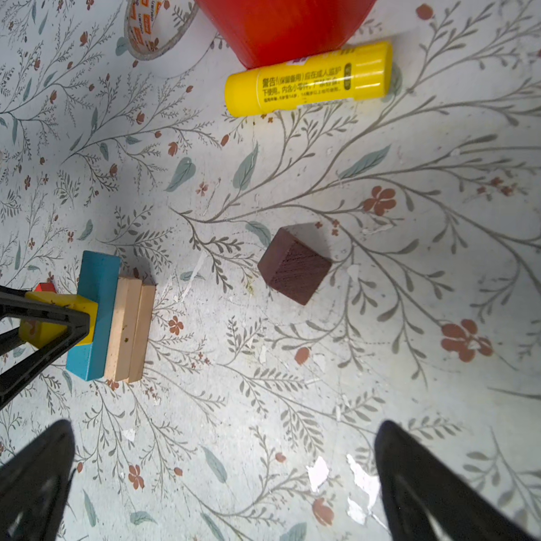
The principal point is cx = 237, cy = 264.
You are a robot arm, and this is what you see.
If the camera's axes are x right, y down, z forward, what are the coordinates of the yellow printed tube relative to the camera, in inches? (2.5, -3.7, 6.3)
